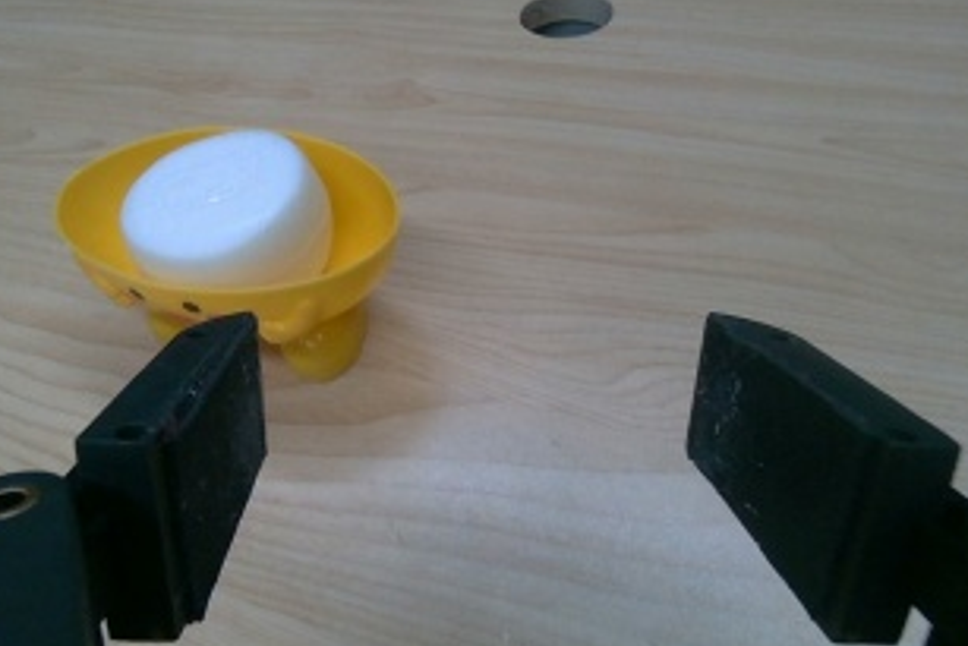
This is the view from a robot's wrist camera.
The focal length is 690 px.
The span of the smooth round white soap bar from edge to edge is 7 centimeters.
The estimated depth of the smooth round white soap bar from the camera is 21 centimeters.
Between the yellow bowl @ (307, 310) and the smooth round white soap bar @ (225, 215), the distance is 4 centimeters.
